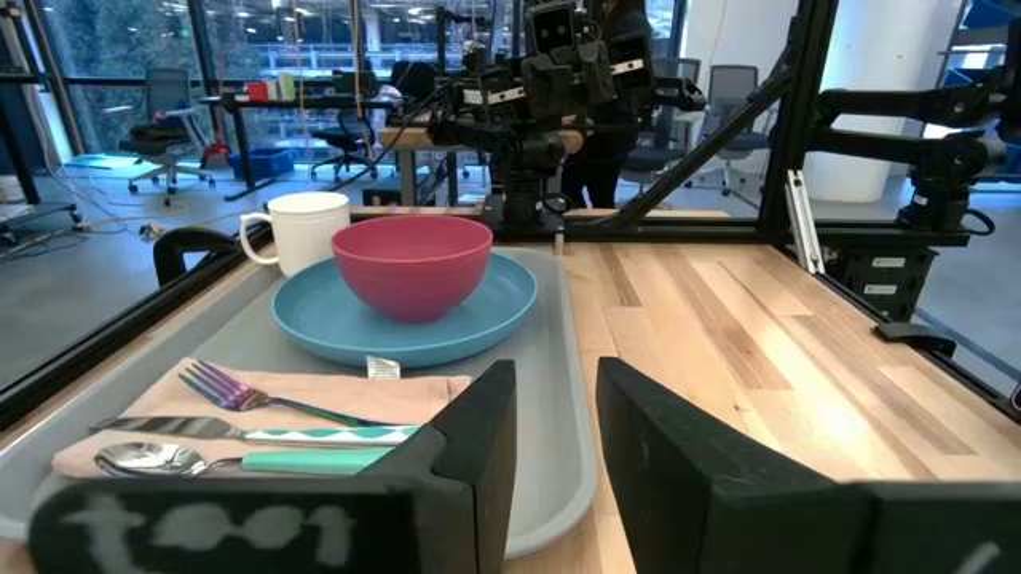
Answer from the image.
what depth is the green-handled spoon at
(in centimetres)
31.1
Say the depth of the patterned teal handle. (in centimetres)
34.0
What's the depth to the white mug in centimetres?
54.0
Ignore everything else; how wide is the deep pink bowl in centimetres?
12.8
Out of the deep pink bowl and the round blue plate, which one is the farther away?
round blue plate
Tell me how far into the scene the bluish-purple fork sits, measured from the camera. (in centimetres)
38.0
